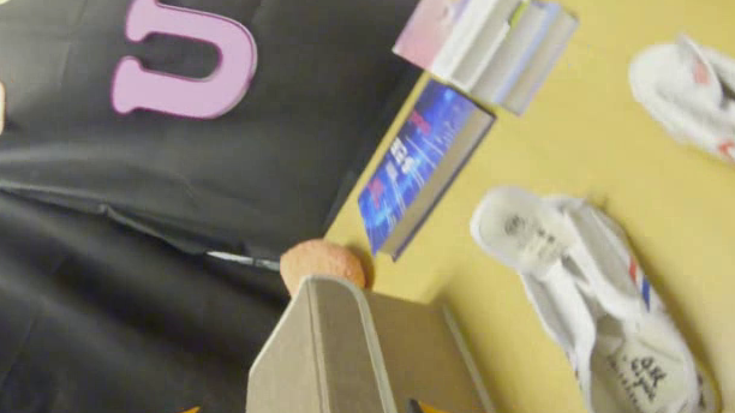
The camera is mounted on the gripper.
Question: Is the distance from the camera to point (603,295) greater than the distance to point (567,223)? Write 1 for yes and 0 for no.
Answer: 0

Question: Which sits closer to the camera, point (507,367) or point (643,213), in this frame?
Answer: point (643,213)

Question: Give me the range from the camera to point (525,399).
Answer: approx. 276 millimetres

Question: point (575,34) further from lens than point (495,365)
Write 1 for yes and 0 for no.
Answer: 1

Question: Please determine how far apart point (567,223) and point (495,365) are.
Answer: approx. 178 millimetres

